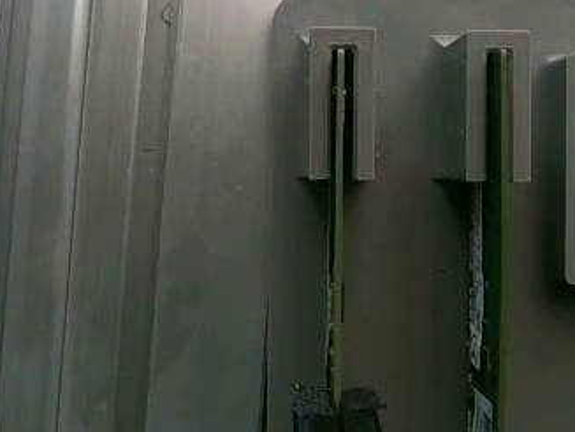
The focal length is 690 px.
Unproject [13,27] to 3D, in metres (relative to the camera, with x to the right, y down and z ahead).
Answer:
(-0.074, -0.051, 0.184)

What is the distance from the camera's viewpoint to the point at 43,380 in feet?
0.625

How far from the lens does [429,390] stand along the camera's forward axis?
18.4 centimetres

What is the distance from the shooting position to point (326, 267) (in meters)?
0.184

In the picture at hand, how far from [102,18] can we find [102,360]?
9.2 centimetres

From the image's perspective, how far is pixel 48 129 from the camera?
186 mm

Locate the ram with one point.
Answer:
(338, 229)

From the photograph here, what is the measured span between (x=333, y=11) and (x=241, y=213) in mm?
59

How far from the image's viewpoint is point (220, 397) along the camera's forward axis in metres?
0.190

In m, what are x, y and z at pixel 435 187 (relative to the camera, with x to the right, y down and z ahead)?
(0.039, -0.008, 0.181)

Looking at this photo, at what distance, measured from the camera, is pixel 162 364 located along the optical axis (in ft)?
0.621

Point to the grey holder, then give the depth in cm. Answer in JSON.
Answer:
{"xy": [412, 290], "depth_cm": 18.3}

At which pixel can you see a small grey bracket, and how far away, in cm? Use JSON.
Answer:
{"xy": [319, 106], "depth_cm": 16.0}

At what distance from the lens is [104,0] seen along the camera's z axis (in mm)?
183

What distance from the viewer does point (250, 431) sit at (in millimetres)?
191

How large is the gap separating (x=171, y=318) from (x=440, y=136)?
0.086m

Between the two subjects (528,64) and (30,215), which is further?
(30,215)

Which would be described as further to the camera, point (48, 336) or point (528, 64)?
point (48, 336)

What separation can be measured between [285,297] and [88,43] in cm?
8.7
